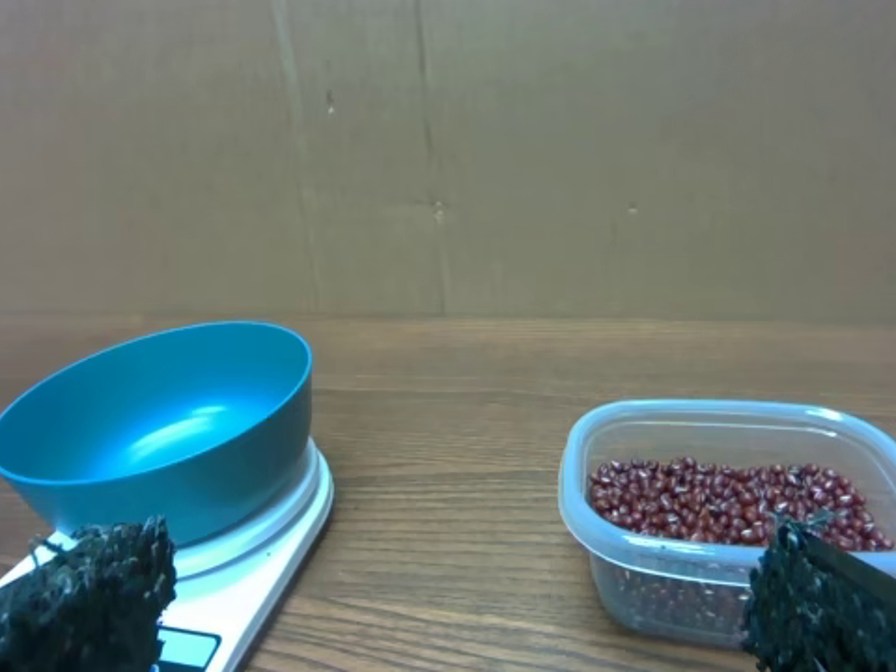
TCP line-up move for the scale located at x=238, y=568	12.2cm left, then 17.0cm down
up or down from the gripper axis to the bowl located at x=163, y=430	down
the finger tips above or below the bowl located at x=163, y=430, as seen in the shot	below
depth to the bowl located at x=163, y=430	39.7cm
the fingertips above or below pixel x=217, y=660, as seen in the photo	above
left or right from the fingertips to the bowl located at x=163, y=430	left
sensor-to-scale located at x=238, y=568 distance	31.3cm
